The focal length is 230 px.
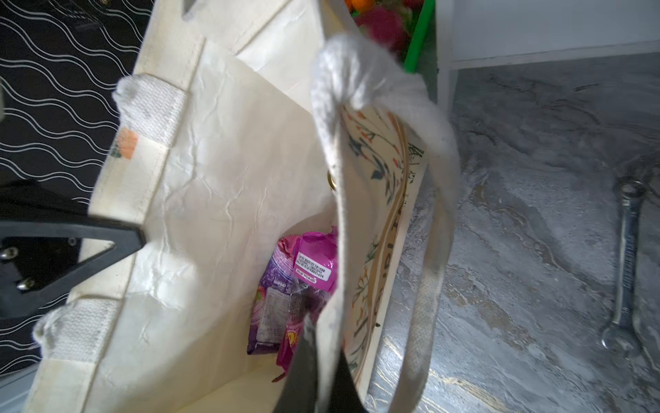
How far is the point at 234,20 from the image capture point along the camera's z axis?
0.13m

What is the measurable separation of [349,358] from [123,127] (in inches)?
7.17

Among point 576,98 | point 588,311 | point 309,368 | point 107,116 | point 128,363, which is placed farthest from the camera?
point 107,116

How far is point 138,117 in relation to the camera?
0.15 m

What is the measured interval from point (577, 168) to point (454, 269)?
0.604 feet

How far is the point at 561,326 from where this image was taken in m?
0.26

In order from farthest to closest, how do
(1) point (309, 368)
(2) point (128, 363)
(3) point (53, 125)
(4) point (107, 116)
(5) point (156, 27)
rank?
(4) point (107, 116) → (3) point (53, 125) → (2) point (128, 363) → (5) point (156, 27) → (1) point (309, 368)

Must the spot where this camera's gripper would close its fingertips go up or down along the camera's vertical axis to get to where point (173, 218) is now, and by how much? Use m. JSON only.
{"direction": "up", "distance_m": 0.038}

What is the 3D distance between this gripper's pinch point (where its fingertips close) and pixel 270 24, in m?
0.15

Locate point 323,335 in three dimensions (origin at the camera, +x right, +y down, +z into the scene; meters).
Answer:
(0.002, 0.040, 0.072)

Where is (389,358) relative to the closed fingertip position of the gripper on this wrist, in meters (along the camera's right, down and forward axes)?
(0.106, 0.166, 0.242)

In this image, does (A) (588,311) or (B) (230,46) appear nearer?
(B) (230,46)

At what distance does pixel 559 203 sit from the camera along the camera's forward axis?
0.28 meters

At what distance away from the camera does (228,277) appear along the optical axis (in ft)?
0.74

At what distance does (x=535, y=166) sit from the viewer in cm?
30.2

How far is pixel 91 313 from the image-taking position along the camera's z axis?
0.527 feet

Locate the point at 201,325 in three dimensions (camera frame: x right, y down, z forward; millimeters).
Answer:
(-106, 107, 212)

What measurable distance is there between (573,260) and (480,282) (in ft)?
0.32

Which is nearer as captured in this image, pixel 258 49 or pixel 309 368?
pixel 309 368

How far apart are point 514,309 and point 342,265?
335 mm

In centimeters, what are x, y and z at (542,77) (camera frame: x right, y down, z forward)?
(30.8, -15.7, 31.6)

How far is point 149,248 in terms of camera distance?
0.17 meters

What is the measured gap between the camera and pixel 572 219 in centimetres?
27.6

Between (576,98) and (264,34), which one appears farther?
(576,98)

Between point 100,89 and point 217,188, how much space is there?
0.50 metres

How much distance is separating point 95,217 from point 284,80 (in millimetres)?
161

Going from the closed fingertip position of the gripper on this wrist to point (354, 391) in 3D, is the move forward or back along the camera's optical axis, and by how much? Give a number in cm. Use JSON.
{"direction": "back", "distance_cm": 3.4}
